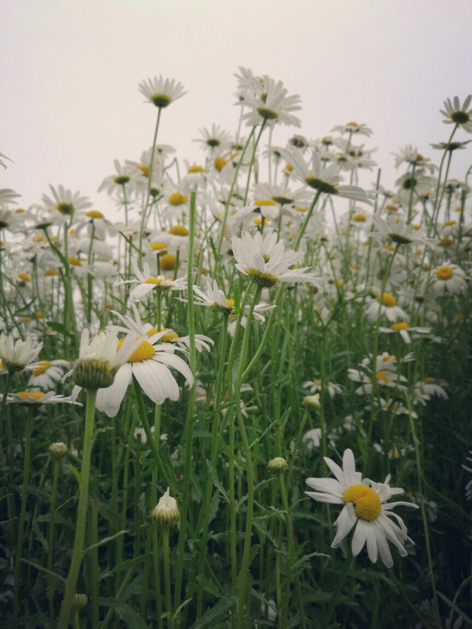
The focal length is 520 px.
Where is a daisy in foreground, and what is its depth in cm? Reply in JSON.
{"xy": [363, 509], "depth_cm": 25.6}
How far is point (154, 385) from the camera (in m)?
0.207
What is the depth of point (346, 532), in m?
0.250
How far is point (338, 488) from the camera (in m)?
0.273
